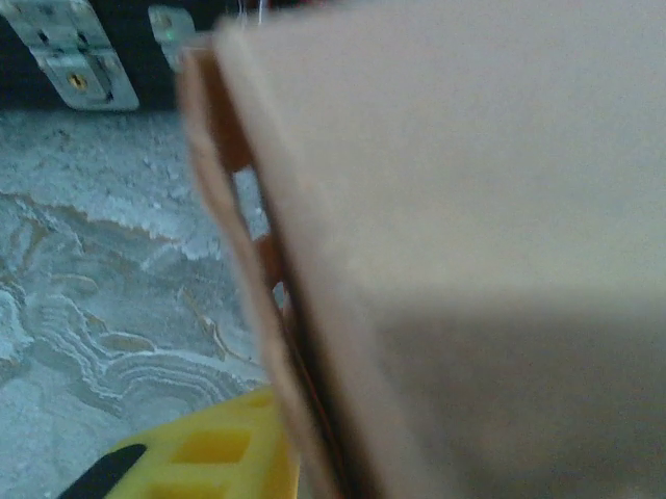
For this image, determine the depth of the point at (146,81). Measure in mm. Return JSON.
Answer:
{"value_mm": 142}
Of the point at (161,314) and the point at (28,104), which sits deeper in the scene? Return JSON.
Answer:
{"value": "point at (28,104)"}
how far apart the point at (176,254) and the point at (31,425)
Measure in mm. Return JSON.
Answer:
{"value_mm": 61}
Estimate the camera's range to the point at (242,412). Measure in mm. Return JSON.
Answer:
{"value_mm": 74}
